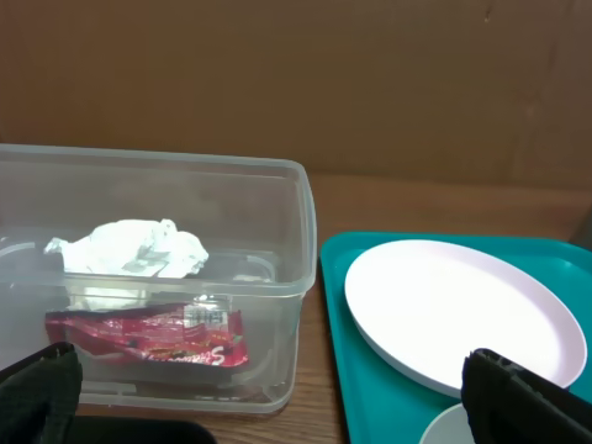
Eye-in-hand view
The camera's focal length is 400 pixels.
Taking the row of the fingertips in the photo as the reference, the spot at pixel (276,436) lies below it.
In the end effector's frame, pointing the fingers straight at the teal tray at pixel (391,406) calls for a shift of 80 millimeters to the right and 159 millimeters down.
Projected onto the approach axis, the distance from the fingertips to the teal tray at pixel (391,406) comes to 118 millimeters.
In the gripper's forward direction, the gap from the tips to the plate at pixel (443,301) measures 222 millimeters.
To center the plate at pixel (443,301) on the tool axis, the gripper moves 153 millimeters to the right and 150 millimeters down.
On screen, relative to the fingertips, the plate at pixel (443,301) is higher.
